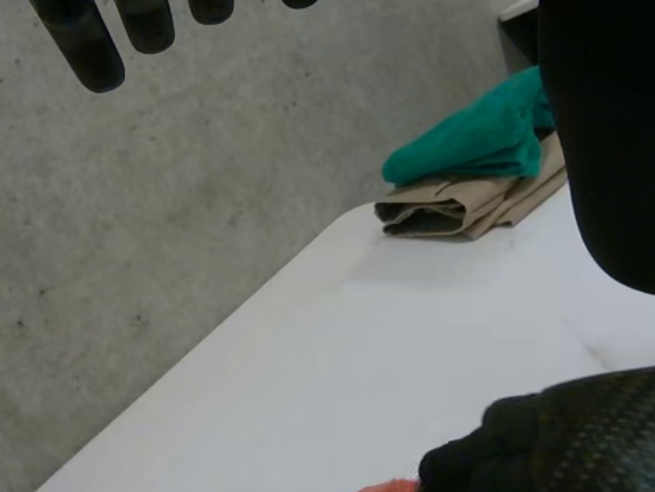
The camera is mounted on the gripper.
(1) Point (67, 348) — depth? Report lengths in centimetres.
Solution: Maybe 61 cm.
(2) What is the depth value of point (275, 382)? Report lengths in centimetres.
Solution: About 53 cm.
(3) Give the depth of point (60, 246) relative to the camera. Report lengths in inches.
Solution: 24 in or so.
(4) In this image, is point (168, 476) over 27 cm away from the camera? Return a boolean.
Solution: True
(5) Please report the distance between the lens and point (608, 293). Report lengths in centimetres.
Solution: 42 cm, roughly.
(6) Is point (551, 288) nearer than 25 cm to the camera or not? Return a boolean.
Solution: False
